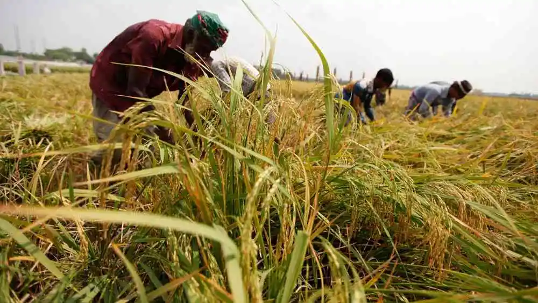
Query: I want to know how far the green patterned head wrap is from the camera. Use meters.
Result: Seen from the camera, the green patterned head wrap lies at a depth of 1.66 m.
Query: If you measured straight from the farm worker in background @ (153,55) to the green patterned head wrap @ (210,27) with a ruler, what would you get (meters)?
Result: Taking depth into account, the farm worker in background @ (153,55) and the green patterned head wrap @ (210,27) are 0.35 m apart.
Query: what is distance of the farm worker in background @ (153,55) to the camera
Use meters.
Result: The farm worker in background @ (153,55) is at a depth of 1.70 m.
Query: Give me the range from the camera to the spot at pixel (389,215). Use meters.
Result: Measured from the camera, the spot at pixel (389,215) is 1.08 m away.
